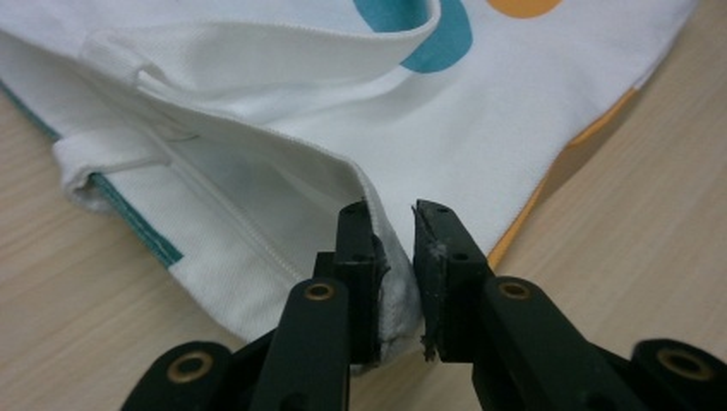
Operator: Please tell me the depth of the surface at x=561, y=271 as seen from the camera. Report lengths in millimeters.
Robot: Around 148 mm
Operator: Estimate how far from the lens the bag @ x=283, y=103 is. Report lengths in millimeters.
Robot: Around 169 mm
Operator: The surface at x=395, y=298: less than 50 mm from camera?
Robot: No
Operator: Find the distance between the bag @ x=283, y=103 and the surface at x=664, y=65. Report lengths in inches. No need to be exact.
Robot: Around 9 in
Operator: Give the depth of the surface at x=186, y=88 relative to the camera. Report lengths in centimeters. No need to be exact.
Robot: Around 16 cm
